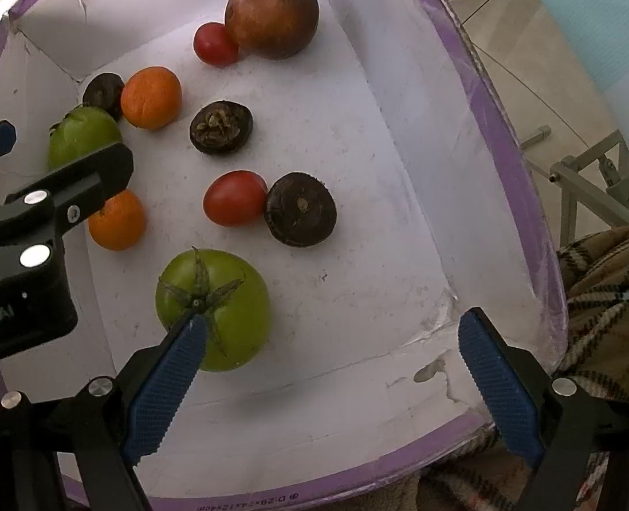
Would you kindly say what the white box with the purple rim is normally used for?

It is normally used for holding, storing or carrying things.

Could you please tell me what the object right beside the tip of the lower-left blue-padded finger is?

It is a green tomato with its leafy stem still attached.

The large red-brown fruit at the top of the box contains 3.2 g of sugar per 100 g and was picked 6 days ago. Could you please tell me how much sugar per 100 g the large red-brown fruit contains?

It contains 3.2 g of sugar per 100 g.

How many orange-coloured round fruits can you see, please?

Two orange fruits.

Which is nearest the camera out of the plaid blanket at x=618, y=299 and the large red-brown fruit at x=272, y=13?

plaid blanket

